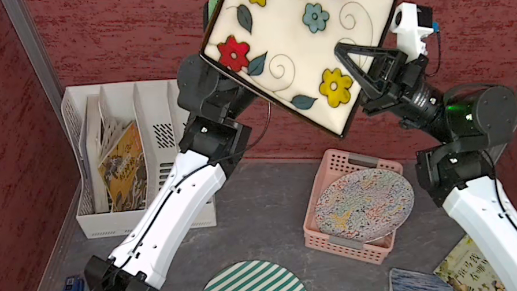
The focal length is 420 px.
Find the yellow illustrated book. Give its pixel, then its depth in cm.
(122, 173), 99.8 cm
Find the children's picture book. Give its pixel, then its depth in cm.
(457, 269), 100.1 cm
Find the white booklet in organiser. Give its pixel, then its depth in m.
(94, 135), 0.947 m
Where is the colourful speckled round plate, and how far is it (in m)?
(360, 205), 1.074 m
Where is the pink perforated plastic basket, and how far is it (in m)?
(335, 164), 1.174 m
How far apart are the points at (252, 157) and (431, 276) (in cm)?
60.4
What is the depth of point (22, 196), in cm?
94.8
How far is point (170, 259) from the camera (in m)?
0.548
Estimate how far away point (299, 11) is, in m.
0.500
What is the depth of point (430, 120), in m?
0.549
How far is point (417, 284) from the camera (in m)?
0.969
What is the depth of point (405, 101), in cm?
50.6
